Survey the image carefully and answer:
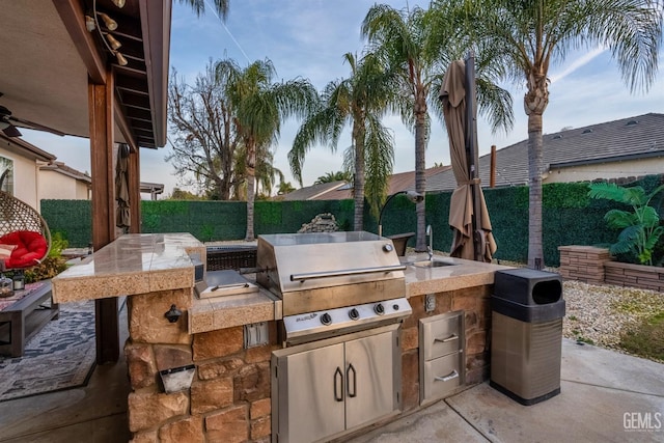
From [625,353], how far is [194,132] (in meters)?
19.8

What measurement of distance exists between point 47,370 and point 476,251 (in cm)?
408

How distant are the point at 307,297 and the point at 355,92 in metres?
8.16

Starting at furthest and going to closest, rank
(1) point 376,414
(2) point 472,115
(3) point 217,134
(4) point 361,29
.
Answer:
(3) point 217,134
(4) point 361,29
(2) point 472,115
(1) point 376,414

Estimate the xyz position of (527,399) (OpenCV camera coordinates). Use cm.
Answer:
(138, 126, 222)

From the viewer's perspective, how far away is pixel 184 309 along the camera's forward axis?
57.7 inches

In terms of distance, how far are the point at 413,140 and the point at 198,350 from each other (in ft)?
27.5

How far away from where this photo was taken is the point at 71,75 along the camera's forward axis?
294 centimetres

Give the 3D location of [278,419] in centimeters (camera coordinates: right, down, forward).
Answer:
(-29, 106, 168)

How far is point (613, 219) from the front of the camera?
5.84m

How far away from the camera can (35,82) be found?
3180 millimetres

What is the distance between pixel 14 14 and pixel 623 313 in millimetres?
6825

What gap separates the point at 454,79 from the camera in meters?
3.12

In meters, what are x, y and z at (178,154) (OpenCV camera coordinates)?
(-9.30, -4.10, 19.12)

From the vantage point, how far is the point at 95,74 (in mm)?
2658

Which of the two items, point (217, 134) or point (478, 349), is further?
point (217, 134)

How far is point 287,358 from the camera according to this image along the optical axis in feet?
5.48

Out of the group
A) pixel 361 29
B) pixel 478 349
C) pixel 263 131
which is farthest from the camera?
pixel 263 131

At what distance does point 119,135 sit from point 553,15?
7330 millimetres

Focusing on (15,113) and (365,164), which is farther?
(365,164)

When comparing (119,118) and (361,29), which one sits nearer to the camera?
(119,118)

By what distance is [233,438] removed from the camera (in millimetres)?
1617

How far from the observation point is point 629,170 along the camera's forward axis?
29.8 feet
